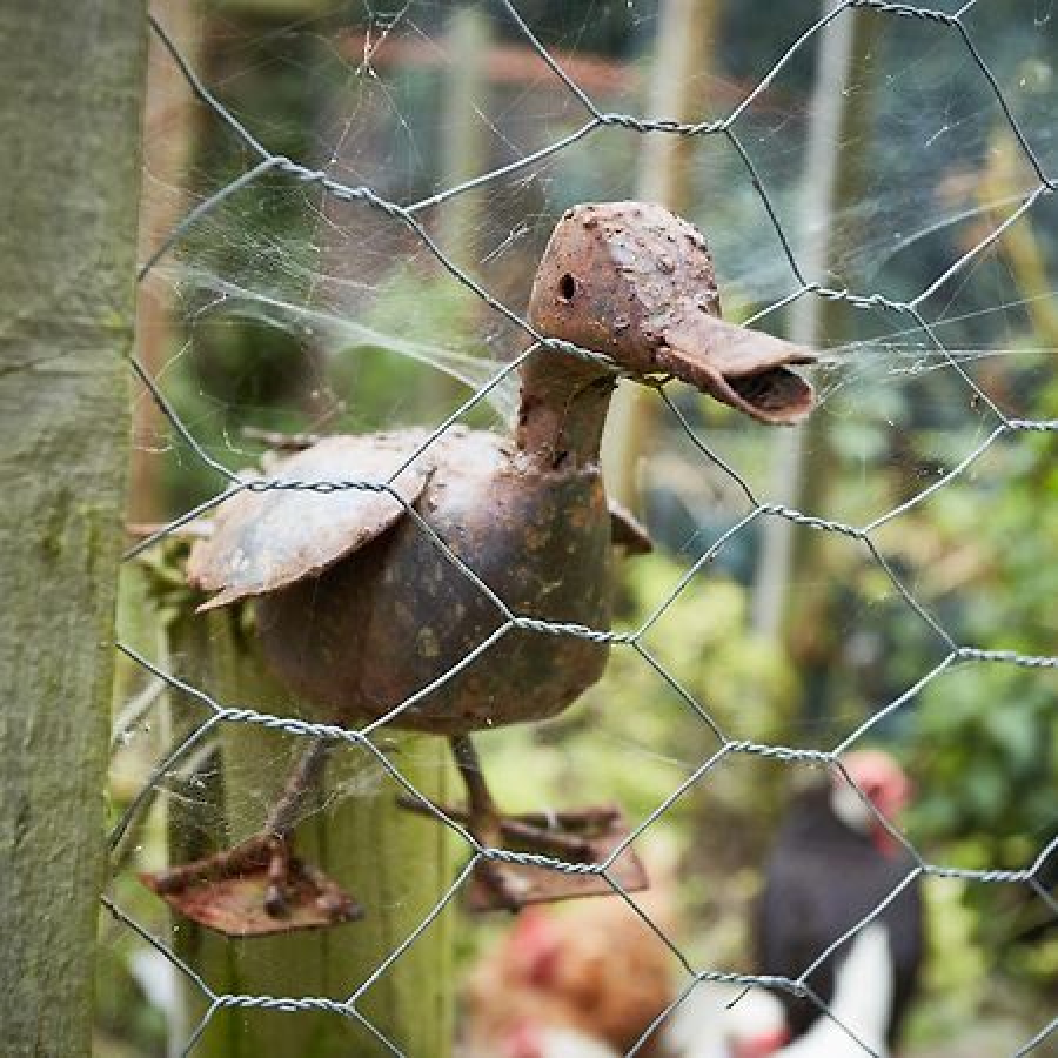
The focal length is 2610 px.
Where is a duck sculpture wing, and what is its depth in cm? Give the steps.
Location: (309, 516)
Endpoints: (191, 584), (431, 450)
Span in pixels = √((431 - 191)² + (584 - 450)²) = 275 px
Real span ≈ 5.7 cm
Depth = focal length · real span / span in pixels = 2610 · 5.7 / 275 = 54.1 cm
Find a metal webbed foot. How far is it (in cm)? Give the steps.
Location: (546, 845)
Endpoints: (400, 802), (638, 859)
Span in pixels = √((638 - 400)² + (859 - 802)²) = 245 px
Real span ≈ 5.7 cm
Depth = focal length · real span / span in pixels = 2610 · 5.7 / 245 = 60.7 cm
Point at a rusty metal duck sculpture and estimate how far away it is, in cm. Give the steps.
Location: (499, 527)
Endpoints: (217, 922), (697, 231)
Span in pixels = √((697 - 217)² + (922 - 231)²) = 841 px
Real span ≈ 17.3 cm
Depth = focal length · real span / span in pixels = 2610 · 17.3 / 841 = 53.7 cm
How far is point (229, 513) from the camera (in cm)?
56.7
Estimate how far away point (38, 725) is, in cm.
44.7
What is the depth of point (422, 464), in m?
0.544
